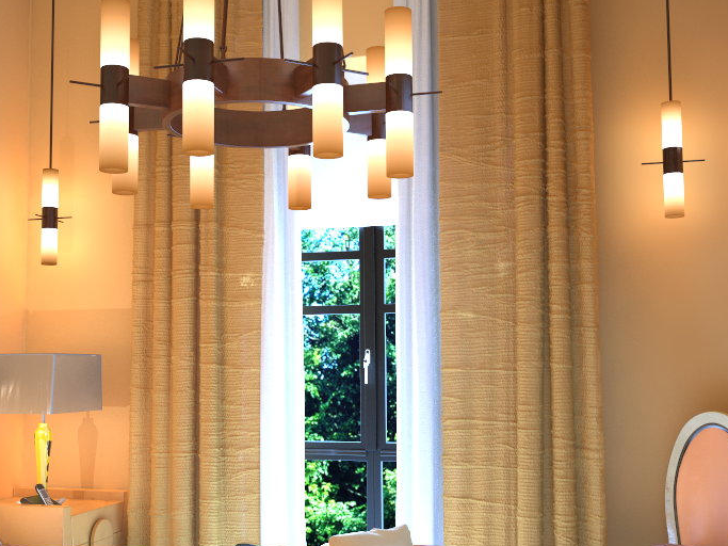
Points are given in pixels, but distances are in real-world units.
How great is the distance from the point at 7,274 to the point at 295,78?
3.05 meters

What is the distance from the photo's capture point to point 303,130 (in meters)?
3.37

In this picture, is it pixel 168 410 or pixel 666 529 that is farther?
pixel 168 410

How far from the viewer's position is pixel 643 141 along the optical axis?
15.4ft

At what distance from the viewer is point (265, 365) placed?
15.9 feet

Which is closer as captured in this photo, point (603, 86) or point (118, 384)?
point (603, 86)

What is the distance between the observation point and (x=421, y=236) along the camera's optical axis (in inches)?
186

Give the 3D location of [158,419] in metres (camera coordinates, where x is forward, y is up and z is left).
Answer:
(4.89, -0.77, 1.08)

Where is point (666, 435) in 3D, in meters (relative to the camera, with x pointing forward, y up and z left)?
(4.52, -0.77, -1.43)

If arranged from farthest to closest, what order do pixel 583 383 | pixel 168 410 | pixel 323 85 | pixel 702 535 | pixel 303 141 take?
pixel 168 410 → pixel 583 383 → pixel 702 535 → pixel 303 141 → pixel 323 85

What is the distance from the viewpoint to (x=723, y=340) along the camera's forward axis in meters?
4.51

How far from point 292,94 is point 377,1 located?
7.92ft

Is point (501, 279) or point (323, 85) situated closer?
point (323, 85)

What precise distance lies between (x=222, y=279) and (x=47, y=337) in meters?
1.18

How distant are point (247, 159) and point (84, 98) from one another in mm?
1173

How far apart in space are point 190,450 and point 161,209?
128cm

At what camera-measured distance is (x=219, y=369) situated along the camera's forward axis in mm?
4912

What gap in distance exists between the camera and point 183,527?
189 inches

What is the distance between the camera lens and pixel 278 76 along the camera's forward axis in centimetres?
284

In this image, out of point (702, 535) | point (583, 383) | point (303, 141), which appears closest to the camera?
point (303, 141)

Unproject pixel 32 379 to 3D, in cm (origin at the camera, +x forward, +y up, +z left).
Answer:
(456, -52, 163)

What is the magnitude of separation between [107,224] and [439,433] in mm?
2214

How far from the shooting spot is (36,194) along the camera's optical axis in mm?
5442
